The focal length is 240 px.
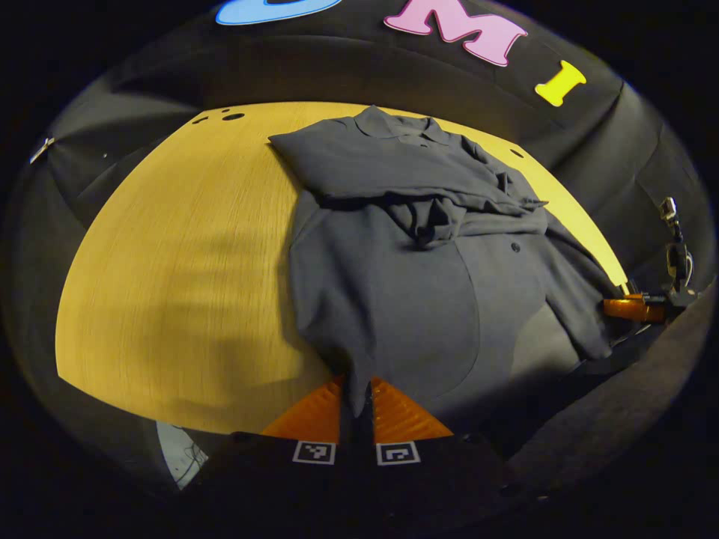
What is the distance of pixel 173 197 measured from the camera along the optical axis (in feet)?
0.770

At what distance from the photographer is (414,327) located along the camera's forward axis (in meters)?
0.171

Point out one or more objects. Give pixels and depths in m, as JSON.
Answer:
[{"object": "garment", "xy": [403, 284], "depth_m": 0.190}, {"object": "folded sleeves", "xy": [449, 202], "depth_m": 0.237}]

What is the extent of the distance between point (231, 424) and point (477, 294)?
233mm

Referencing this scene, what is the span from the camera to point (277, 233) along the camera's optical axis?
0.220 meters

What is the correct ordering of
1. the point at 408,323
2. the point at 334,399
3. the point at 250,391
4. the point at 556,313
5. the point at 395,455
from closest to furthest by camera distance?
the point at 395,455 < the point at 334,399 < the point at 250,391 < the point at 408,323 < the point at 556,313

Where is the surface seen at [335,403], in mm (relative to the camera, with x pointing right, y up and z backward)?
(-12, -76, -102)

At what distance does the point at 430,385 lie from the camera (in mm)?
147

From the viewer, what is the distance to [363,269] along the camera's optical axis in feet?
0.607

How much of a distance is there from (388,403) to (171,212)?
0.311 m

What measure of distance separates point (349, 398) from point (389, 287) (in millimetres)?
102

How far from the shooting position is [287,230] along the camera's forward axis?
0.223 metres

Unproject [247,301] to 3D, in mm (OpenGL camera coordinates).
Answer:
(-89, -28, -174)

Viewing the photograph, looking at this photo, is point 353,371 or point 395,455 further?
point 353,371

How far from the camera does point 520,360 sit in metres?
0.164

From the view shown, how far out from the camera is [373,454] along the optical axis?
0.057 metres

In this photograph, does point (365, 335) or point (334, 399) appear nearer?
point (334, 399)

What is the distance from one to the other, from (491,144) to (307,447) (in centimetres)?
82.9
